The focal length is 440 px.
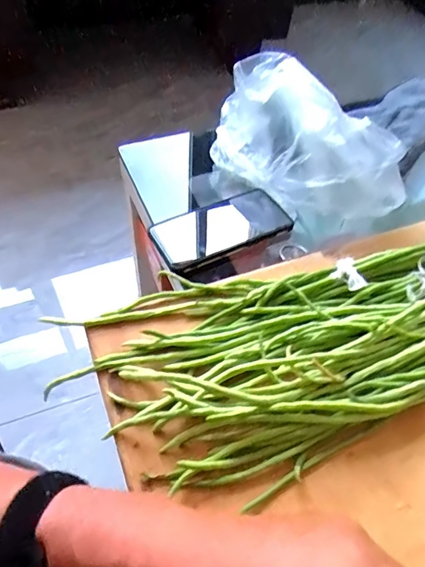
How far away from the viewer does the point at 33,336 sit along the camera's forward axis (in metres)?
0.897

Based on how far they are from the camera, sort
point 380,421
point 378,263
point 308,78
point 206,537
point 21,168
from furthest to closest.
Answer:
point 21,168 → point 308,78 → point 378,263 → point 380,421 → point 206,537

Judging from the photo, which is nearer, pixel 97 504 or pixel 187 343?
pixel 97 504

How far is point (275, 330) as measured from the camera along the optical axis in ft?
1.387

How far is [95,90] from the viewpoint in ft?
4.205

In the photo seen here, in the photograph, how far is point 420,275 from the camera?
458 millimetres

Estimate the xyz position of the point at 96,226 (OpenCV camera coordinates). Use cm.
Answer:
(-29.4, -14.3, 111.3)

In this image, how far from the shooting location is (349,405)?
0.363m

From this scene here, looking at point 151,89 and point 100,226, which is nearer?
point 100,226

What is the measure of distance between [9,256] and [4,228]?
0.068m

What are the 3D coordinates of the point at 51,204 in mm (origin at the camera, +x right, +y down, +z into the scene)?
(-429, -211, 1175)

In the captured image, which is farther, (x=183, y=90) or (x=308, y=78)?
(x=183, y=90)

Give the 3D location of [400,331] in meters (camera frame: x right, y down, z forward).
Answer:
(0.173, 0.044, 0.407)

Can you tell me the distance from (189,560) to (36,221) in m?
1.009

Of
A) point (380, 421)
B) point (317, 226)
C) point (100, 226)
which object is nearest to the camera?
point (380, 421)

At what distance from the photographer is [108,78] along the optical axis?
1.262 m

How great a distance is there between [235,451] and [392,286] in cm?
23.3

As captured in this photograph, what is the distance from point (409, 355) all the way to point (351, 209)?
21.4 cm

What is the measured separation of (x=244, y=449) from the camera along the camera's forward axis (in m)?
0.356

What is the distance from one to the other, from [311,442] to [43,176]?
1156 mm

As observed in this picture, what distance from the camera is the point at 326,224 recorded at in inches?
32.35

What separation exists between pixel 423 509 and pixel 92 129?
1287mm

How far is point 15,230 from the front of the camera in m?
1.074
